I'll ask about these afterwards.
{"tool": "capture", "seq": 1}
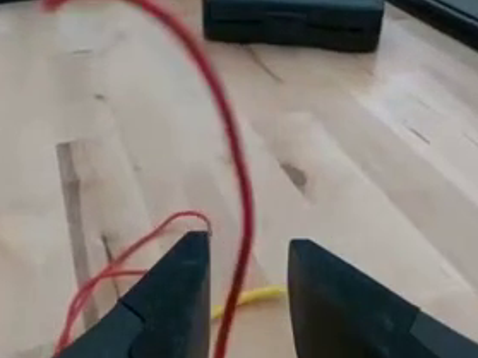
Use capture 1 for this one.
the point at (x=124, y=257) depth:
280 mm.
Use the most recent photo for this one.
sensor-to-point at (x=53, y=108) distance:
408 mm.
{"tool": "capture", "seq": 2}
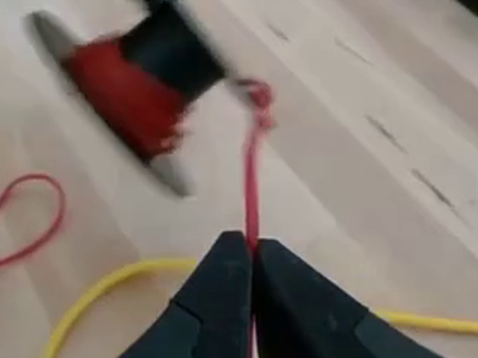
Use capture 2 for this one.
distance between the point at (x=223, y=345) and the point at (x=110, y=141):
223 mm.
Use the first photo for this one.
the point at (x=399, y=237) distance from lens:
296 mm.
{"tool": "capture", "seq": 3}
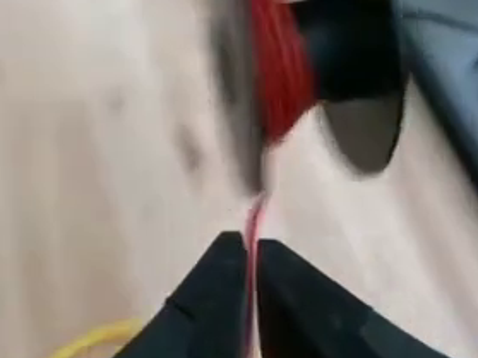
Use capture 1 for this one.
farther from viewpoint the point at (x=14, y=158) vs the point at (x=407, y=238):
The point at (x=14, y=158).
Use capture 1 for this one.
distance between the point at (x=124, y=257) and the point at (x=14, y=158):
127 mm.
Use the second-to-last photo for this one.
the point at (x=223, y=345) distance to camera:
65 mm.
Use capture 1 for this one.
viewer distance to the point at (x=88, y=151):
360 mm.
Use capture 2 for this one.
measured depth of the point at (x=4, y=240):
237 mm.
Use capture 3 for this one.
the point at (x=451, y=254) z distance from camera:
352 mm.
